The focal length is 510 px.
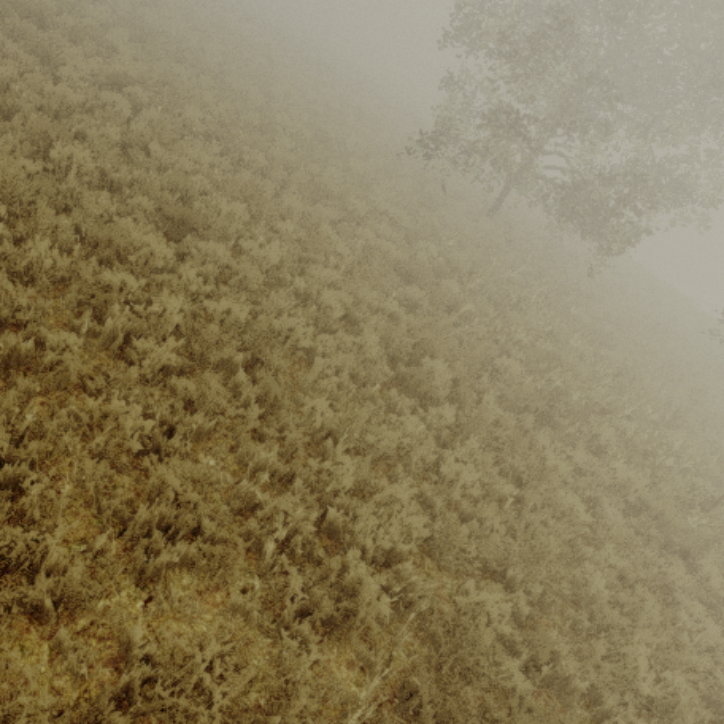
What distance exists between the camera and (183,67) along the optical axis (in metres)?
13.5

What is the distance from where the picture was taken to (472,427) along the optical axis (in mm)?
7979

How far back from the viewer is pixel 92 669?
3.59 meters

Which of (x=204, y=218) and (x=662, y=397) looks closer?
(x=204, y=218)

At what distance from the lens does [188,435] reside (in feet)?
16.1

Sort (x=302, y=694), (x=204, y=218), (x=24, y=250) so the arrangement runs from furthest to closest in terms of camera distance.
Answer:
(x=204, y=218) > (x=24, y=250) > (x=302, y=694)

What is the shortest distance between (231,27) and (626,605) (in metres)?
28.8

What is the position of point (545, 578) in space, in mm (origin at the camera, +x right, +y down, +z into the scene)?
(2066, 2430, 6362)

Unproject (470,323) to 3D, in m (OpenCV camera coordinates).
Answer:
(2.36, -0.92, 11.42)

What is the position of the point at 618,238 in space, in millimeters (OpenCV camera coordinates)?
(7978, -3955, 16334)

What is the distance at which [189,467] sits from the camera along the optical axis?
181 inches

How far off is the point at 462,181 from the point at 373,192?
1079 cm

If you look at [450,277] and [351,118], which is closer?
[450,277]

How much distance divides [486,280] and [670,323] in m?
14.0

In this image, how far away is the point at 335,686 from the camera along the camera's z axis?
443 centimetres

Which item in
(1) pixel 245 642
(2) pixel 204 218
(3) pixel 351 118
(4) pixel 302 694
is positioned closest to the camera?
(4) pixel 302 694

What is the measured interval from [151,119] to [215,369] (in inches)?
247

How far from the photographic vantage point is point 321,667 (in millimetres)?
4468

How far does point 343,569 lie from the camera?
17.1 ft

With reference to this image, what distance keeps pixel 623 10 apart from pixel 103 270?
16.3m

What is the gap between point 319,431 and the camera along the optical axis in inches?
251

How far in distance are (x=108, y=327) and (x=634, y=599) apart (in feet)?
23.2

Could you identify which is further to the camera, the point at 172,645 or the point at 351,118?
the point at 351,118
